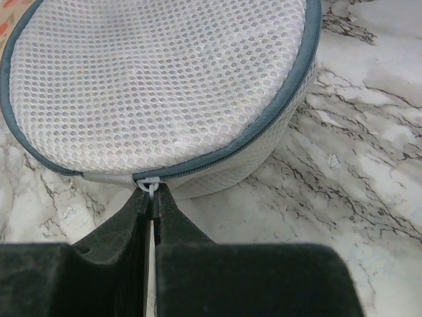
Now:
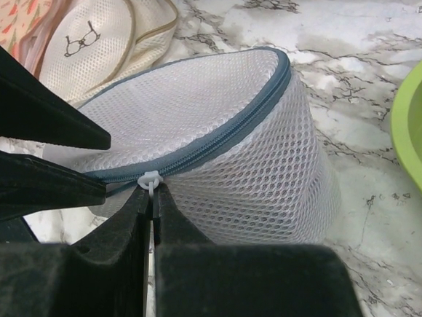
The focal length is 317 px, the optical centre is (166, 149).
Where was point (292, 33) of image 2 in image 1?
[361, 65]
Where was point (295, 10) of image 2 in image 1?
[370, 41]
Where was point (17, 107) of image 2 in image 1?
out of view
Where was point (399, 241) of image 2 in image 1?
out of view
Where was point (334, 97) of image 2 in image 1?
[404, 155]
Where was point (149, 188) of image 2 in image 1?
moved
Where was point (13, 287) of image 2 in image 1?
on the gripper
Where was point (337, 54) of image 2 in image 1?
[418, 103]
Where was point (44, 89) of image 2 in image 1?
moved
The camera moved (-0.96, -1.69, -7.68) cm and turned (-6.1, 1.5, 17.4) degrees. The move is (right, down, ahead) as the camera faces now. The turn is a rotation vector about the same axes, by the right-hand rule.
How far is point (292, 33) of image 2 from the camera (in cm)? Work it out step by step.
Match in image 1: (361, 65)
Lens distortion: small
With the camera's turn undone = (361, 65) rotated by (6.1, -1.5, -17.4) degrees = (318, -26)
Disparity in y = -26 - 33 = -59 px
Pixels from centre = -26 - 149 = -175 px
Depth = (focal length * move down - pixels from centre * move ahead) / disparity = (317 * (-1.69) - (-175) * (-7.68)) / (-59) = (-535.73 - 1344) / (-59) = -1879.73 / (-59) = 31.9 cm
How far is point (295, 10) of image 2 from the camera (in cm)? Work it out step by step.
Match in image 1: (370, 41)
Lens distortion: small
With the camera's turn undone = (370, 41) rotated by (6.1, -1.5, -17.4) degrees = (321, -54)
Disparity in y = -54 - 10 = -64 px
Pixels from centre = -54 - 149 = -203 px
Depth = (focal length * move down - pixels from centre * move ahead) / disparity = (317 * (-1.69) - (-203) * (-7.68)) / (-64) = (-535.73 - 1559.04) / (-64) = -2094.77 / (-64) = 32.7 cm
